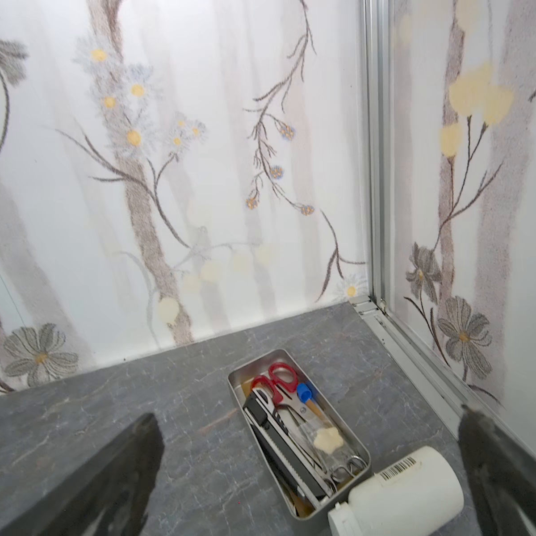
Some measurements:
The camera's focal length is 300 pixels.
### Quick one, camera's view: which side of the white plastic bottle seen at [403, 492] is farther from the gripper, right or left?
right

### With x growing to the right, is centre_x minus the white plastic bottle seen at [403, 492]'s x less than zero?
yes

